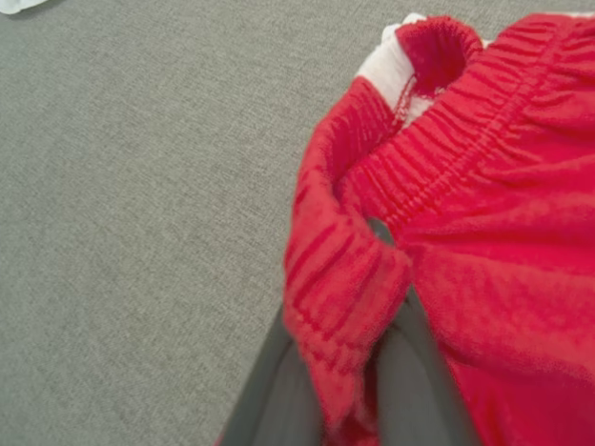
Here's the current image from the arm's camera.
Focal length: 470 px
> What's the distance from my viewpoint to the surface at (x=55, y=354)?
19 cm
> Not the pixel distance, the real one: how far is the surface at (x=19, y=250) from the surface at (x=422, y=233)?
19 cm
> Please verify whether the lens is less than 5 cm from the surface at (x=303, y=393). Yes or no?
no
